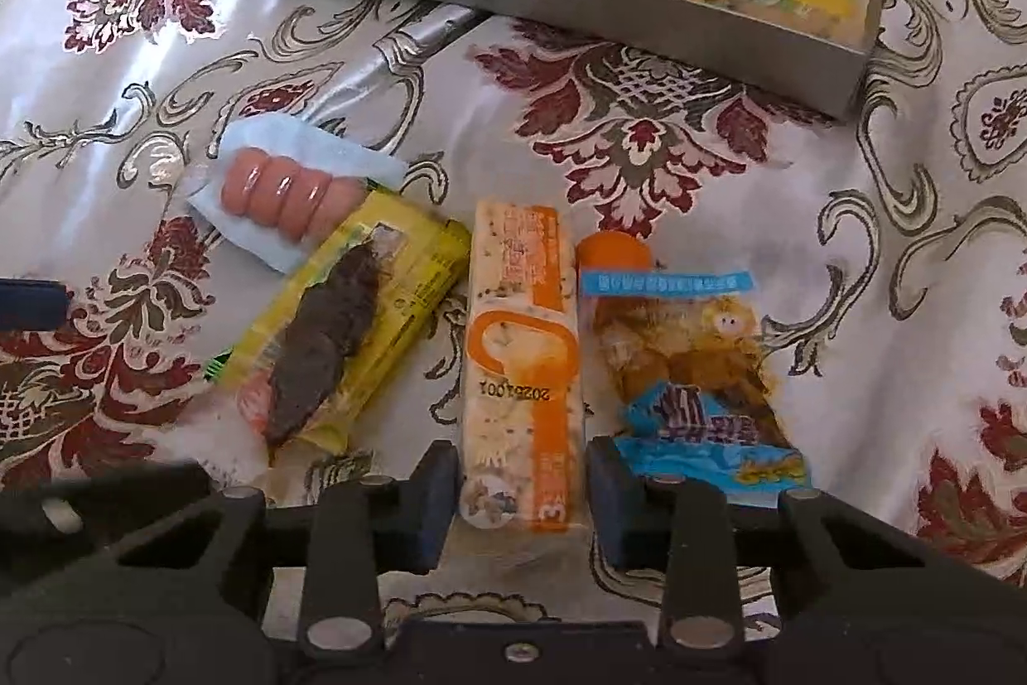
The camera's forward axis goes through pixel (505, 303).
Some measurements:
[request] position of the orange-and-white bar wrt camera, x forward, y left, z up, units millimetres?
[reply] (152, 0, -11)
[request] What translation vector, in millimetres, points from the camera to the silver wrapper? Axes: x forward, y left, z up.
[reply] (288, 49, 134)
